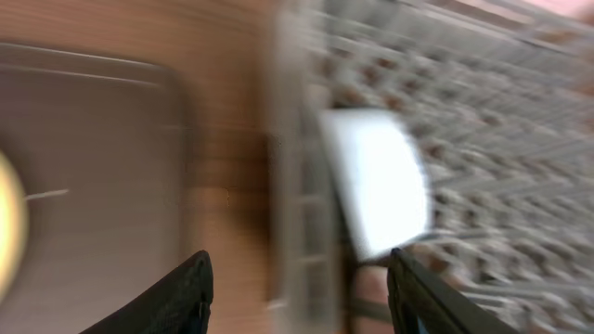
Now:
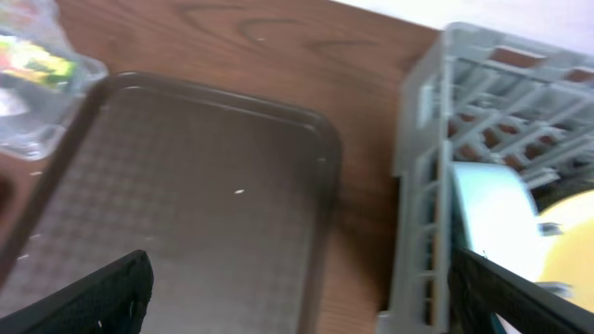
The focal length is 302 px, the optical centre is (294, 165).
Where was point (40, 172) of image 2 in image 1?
out of view
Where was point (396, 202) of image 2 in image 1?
[273, 165]
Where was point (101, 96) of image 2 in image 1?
out of view
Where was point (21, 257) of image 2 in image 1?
out of view
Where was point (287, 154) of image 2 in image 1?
[115, 125]
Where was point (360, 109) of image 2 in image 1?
[215, 52]
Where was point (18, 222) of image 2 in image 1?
out of view
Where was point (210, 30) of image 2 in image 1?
out of view
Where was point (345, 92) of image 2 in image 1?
[192, 29]
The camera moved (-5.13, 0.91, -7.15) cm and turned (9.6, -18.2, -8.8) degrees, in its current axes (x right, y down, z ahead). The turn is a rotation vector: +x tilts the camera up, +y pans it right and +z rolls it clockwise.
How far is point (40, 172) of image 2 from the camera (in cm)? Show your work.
Match in image 1: out of view, so can't triangulate
Depth ≈ 31.5 cm
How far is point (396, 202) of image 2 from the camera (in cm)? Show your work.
Match in image 1: (273, 165)
Lens distortion: small
With the camera's turn undone = (273, 165) rotated by (-9.6, 18.2, 8.8) degrees = (367, 221)
Parallax in x = 367 - 396 = -29 px
Pixels from centre = 367 - 294 = 73 px
Depth = (focal length · move right - pixels from centre · move ahead) / parallax = (302 · (-5.13) - 73 · (-7.15)) / (-29) = (-1549.26 - (-521.95)) / (-29) = -1027.31 / (-29) = 35.4 cm
